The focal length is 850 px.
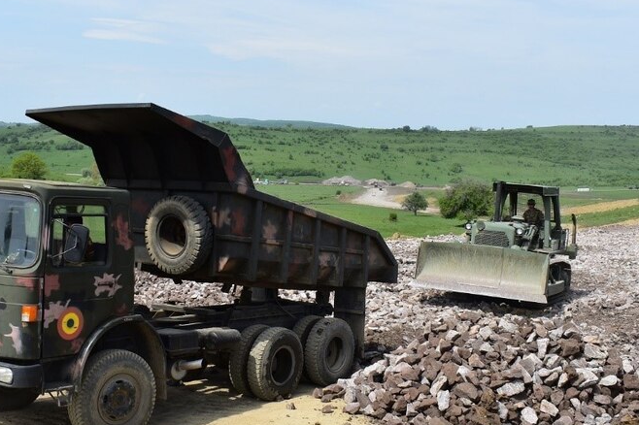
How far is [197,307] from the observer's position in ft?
34.7

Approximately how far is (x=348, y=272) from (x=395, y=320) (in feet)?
12.0

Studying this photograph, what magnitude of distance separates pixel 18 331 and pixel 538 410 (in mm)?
5485

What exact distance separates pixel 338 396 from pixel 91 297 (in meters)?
3.70

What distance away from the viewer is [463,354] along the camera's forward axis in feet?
33.9

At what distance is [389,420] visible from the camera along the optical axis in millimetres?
9416

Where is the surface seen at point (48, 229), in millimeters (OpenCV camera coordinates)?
(-2495, 157, 7724)

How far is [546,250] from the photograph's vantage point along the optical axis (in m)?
16.6

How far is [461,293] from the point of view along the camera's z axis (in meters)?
17.0

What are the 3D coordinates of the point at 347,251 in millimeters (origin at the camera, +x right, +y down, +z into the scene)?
(371, 534, 11526)

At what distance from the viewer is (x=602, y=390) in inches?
380

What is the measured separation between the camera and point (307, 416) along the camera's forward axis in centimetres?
978

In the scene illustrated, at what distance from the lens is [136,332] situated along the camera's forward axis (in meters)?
8.80

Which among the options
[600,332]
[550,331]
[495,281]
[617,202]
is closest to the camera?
[550,331]

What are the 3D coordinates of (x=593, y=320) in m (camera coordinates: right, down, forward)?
(4.68, 1.86, 14.73)

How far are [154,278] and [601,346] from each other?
359 inches

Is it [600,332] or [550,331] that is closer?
[550,331]

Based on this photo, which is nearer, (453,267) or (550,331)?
(550,331)

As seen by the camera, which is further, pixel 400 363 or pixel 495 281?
pixel 495 281

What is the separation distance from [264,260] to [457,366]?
8.45ft

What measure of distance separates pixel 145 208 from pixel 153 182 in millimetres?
324

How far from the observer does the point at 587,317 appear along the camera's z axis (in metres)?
15.0

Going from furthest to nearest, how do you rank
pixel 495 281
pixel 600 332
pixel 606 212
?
pixel 606 212 → pixel 495 281 → pixel 600 332
